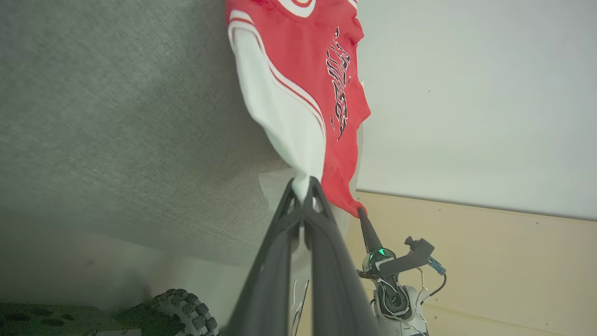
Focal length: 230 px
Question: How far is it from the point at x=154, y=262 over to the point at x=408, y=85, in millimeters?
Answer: 861 mm.

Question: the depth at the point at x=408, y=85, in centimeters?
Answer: 76.7 cm.

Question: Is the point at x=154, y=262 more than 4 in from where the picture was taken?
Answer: Yes.

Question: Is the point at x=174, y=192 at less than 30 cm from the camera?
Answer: Yes.

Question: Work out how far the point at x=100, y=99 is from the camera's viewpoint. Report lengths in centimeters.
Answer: 11.7 cm.

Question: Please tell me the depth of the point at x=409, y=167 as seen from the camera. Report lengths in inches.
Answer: 45.5 in.

